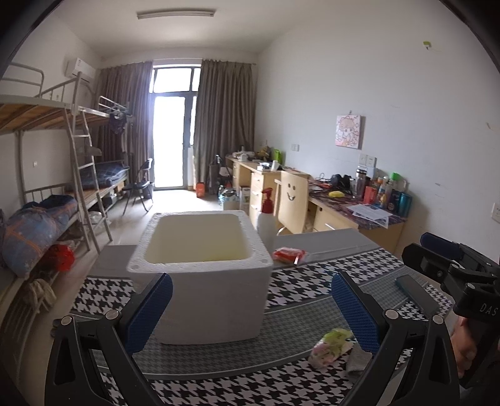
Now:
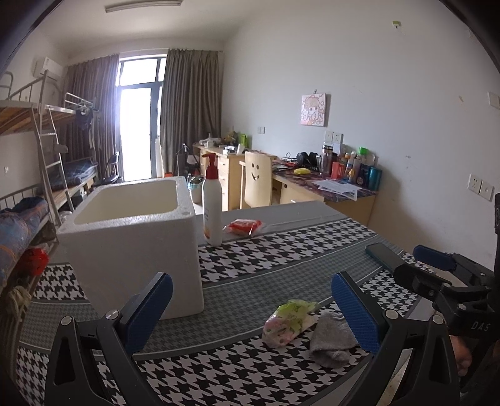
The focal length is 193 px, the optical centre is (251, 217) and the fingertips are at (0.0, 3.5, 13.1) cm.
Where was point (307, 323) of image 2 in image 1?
[345, 348]
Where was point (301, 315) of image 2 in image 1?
[341, 341]
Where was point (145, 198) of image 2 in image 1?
[209, 232]
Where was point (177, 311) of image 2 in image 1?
[236, 336]
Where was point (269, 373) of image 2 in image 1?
[313, 389]
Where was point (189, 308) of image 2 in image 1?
[246, 334]
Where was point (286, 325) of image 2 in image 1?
[329, 350]
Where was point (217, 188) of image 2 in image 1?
[272, 223]
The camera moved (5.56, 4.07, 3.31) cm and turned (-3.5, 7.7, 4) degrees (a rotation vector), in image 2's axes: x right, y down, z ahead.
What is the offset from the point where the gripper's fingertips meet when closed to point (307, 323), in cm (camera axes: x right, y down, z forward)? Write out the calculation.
Match in image 1: (345, 348)
Lens distortion: too large to triangulate
Depth ≈ 23.3 cm
Right of the camera ≈ 7.8 cm
Down from the camera ≈ 14.8 cm
Offset = (right, down, depth) − fingertips = (7.8, 14.8, 23.3) − (0.0, 3.5, 13.1) = (7.8, 11.3, 10.2) cm
Between the fingers? no
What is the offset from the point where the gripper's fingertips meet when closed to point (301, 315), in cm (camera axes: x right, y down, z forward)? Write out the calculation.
Match in image 1: (341, 341)
Lens distortion: too large to triangulate
Depth ≈ 23.3 cm
Right of the camera ≈ 6.7 cm
Down from the camera ≈ 13.3 cm
Offset = (right, down, depth) − fingertips = (6.7, 13.3, 23.3) − (0.0, 3.5, 13.1) = (6.7, 9.8, 10.2) cm
Between the fingers? no
